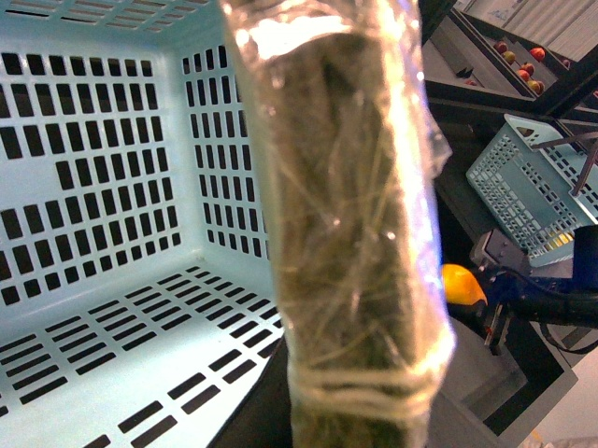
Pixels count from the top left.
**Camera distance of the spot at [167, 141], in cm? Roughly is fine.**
34

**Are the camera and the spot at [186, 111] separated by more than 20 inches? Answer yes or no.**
No.

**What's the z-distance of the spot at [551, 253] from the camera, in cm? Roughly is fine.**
91

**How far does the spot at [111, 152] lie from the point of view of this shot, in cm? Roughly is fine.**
31

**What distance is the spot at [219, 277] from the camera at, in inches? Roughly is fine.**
14

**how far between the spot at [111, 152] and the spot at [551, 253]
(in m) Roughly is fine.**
0.99

